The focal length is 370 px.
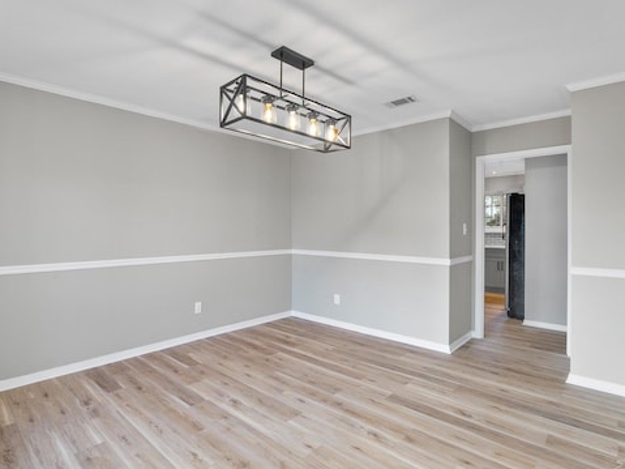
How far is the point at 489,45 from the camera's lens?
2.65 m

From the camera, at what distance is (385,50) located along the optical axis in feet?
8.73

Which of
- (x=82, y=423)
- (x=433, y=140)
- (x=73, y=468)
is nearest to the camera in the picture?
(x=73, y=468)

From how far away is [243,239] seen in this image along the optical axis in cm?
486

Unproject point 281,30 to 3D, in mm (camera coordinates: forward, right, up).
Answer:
(2304, -205, 1279)

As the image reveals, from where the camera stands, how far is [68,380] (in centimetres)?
306

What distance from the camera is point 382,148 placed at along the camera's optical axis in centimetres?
468

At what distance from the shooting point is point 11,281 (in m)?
2.85

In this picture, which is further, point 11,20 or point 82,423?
point 82,423

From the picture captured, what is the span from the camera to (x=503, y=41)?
260cm

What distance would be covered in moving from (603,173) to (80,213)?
4.54 metres

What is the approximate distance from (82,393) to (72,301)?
84 centimetres

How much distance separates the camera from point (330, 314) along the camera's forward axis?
5.15 metres

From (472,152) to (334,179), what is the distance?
5.64 ft

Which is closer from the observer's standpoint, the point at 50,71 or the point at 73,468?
the point at 73,468

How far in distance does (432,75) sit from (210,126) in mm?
2501

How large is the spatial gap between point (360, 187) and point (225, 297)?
87.6 inches

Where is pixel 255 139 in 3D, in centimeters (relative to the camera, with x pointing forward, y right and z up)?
(488, -78, 127)

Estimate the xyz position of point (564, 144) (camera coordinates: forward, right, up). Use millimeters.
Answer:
(4256, 2647, 963)

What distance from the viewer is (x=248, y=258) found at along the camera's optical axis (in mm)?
4929

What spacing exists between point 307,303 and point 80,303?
3.00 meters

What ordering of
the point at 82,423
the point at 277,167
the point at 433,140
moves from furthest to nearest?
the point at 277,167
the point at 433,140
the point at 82,423

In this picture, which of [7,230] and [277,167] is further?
[277,167]
